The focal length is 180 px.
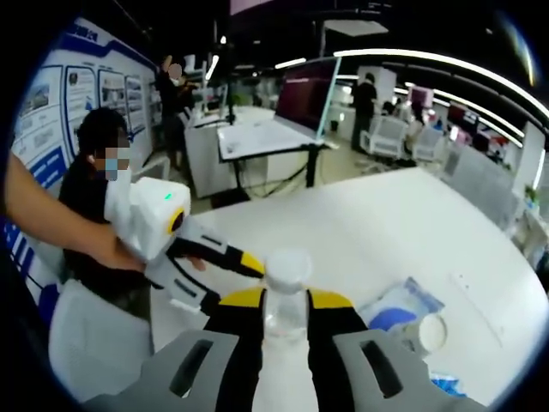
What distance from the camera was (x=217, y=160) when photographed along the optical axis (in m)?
1.59

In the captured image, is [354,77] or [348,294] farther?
[354,77]

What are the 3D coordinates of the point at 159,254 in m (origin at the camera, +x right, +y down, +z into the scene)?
(-0.123, 0.045, 0.146)

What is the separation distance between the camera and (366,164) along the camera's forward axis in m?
2.66

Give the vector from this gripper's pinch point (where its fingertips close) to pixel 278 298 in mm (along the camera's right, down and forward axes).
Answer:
(-14, 2, -22)

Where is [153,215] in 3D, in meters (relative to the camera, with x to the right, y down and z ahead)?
(-0.100, 0.005, 0.114)

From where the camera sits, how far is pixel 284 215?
43.4 centimetres

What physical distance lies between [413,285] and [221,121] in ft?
4.71

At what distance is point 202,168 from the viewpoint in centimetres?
162.3

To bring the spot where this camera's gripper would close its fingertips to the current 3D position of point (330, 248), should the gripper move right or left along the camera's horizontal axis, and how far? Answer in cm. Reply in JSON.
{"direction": "right", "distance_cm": 8.4}

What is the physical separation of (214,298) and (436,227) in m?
0.57

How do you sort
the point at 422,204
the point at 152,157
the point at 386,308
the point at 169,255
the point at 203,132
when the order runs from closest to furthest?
1. the point at 169,255
2. the point at 386,308
3. the point at 422,204
4. the point at 203,132
5. the point at 152,157

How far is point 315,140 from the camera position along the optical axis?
1.454ft

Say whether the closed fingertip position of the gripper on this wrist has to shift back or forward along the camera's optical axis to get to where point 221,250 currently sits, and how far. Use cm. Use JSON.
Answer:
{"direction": "forward", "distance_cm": 7.5}

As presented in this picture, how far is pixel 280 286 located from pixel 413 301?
0.919 feet

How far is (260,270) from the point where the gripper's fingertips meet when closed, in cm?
9.6

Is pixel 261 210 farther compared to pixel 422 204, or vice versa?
pixel 422 204

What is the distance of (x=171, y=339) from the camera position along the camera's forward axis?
18.3 centimetres

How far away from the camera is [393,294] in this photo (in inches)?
9.65

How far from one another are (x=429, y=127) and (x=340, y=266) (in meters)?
2.80

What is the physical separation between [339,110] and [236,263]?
4.91m

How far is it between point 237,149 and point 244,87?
203.29 inches

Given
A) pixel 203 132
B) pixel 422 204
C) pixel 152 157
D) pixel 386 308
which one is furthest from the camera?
pixel 152 157

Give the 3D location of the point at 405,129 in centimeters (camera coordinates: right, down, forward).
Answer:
(169.3, -110.1, 192.1)

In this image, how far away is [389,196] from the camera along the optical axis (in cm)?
51.9

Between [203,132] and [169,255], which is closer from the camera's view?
[169,255]

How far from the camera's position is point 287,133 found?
513 mm
